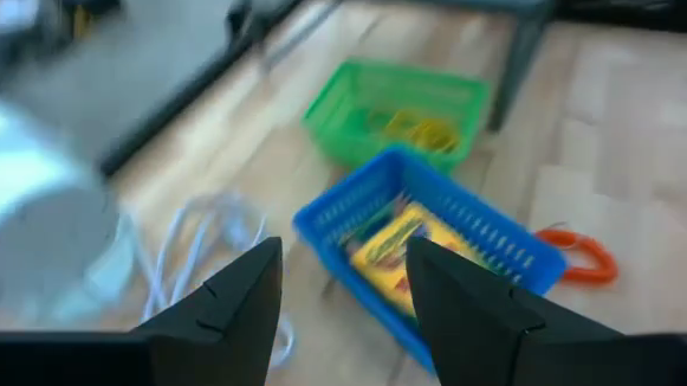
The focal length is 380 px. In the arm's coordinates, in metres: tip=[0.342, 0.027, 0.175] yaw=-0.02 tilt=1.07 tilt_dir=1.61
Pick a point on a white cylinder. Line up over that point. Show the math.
White cylinder: at (1, 192)
Where the gripper would land: below the picture
Offset right in the picture ≈ -0.192 m
Offset up in the picture ≈ 0.079 m
Picture right, in the arm's axes = (cos(yaw), sin(yaw)) = (cos(-0.02), sin(-0.02)) = (1.000, -0.020)
Picture up, in the arm's axes = (-sin(yaw), cos(yaw)) = (0.020, 1.000)
Move = offset right * picture right + offset up * picture up = -0.192 * (1.000, -0.020) + 0.079 * (0.020, 1.000) = (-0.190, 0.083) m
New position = tip + move = (0.342, 0.027) + (-0.190, 0.083) = (0.152, 0.110) m
Distance to move = sqrt((-0.190)^2 + 0.083^2) = 0.207 m
Lined up before moving (within 0.02 m)? 0.207 >= 0.02, so no
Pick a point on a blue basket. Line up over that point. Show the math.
Blue basket: at (480, 230)
Where the gripper would land: below the picture
Offset right in the picture ≈ 0.097 m
Offset up in the picture ≈ 0.102 m
Picture right, in the arm's axes = (cos(yaw), sin(yaw)) = (cos(-0.02), sin(-0.02)) = (1.000, -0.020)
Picture up, in the arm's axes = (-sin(yaw), cos(yaw)) = (0.020, 1.000)
Move = offset right * picture right + offset up * picture up = 0.097 * (1.000, -0.020) + 0.102 * (0.020, 1.000) = (0.099, 0.100) m
New position = tip + move = (0.342, 0.027) + (0.099, 0.100) = (0.441, 0.127) m
Distance to move = sqrt(0.099^2 + 0.100^2) = 0.141 m
Lined up before moving (within 0.02 m)? 0.141 >= 0.02, so no
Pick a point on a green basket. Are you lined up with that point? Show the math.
Green basket: at (394, 111)
Where the gripper would land: below the picture
Offset right in the picture ≈ 0.060 m
Offset up in the picture ≈ 0.280 m
Picture right, in the arm's axes = (cos(yaw), sin(yaw)) = (cos(-0.02), sin(-0.02)) = (1.000, -0.020)
Picture up, in the arm's axes = (-sin(yaw), cos(yaw)) = (0.020, 1.000)
Move = offset right * picture right + offset up * picture up = 0.060 * (1.000, -0.020) + 0.280 * (0.020, 1.000) = (0.066, 0.279) m
New position = tip + move = (0.342, 0.027) + (0.066, 0.279) = (0.408, 0.306) m
Distance to move = sqrt(0.066^2 + 0.279^2) = 0.287 m
Lined up (within 0.02 m)? 0.287 >= 0.02, so no
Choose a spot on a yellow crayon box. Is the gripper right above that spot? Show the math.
Yellow crayon box: at (394, 245)
Where the gripper would land: below the picture
Offset right in the picture ≈ 0.033 m
Offset up in the picture ≈ 0.098 m
Picture right, in the arm's axes = (cos(yaw), sin(yaw)) = (cos(-0.02), sin(-0.02)) = (1.000, -0.020)
Picture up, in the arm's axes = (-sin(yaw), cos(yaw)) = (0.020, 1.000)
Move = offset right * picture right + offset up * picture up = 0.033 * (1.000, -0.020) + 0.098 * (0.020, 1.000) = (0.035, 0.097) m
New position = tip + move = (0.342, 0.027) + (0.035, 0.097) = (0.377, 0.124) m
Distance to move = sqrt(0.035^2 + 0.097^2) = 0.103 m
Lined up (within 0.02 m)? 0.103 >= 0.02, so no
